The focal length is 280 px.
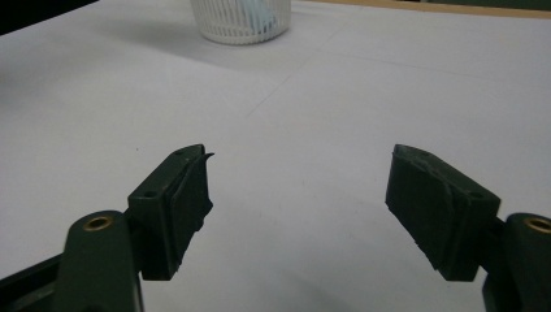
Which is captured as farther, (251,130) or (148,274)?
(251,130)

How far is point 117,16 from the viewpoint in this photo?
18.58 inches

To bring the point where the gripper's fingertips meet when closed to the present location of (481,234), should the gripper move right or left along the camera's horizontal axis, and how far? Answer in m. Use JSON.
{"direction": "right", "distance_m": 0.044}

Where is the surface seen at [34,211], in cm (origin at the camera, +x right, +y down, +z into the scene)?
(-15.9, 3.7, 18.5)

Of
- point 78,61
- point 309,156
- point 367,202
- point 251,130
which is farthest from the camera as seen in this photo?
point 78,61

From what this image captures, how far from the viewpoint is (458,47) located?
0.290 m

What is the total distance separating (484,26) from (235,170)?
33.2cm

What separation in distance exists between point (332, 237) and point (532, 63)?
26.4 cm

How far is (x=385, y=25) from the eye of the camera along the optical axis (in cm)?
34.4

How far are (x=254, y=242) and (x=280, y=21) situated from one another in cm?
27.1

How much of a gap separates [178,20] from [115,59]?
0.420 feet

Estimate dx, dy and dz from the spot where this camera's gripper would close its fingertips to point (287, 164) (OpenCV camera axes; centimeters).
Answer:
(0.0, -0.1, 8.2)

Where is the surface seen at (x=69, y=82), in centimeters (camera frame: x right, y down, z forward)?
(-23.0, -8.2, 31.3)

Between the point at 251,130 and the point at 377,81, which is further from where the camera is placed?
the point at 377,81

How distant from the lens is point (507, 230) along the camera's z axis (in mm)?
66

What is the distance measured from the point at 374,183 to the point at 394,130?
56mm

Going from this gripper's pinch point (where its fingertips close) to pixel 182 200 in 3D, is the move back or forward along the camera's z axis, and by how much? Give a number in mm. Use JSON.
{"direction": "back", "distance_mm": 38}

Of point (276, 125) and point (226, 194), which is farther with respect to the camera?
point (276, 125)

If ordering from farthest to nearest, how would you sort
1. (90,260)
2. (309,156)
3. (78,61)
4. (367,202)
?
1. (78,61)
2. (309,156)
3. (367,202)
4. (90,260)

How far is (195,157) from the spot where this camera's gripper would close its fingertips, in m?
0.043

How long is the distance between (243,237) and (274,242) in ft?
0.059

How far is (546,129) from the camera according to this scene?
0.197 m

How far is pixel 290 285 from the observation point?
0.451ft

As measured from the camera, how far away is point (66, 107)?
27.6 centimetres

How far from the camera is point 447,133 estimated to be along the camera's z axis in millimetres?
202

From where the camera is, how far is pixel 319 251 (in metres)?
0.148

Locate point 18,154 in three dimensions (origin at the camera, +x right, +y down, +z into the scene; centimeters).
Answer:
(-21.0, -0.1, 23.0)
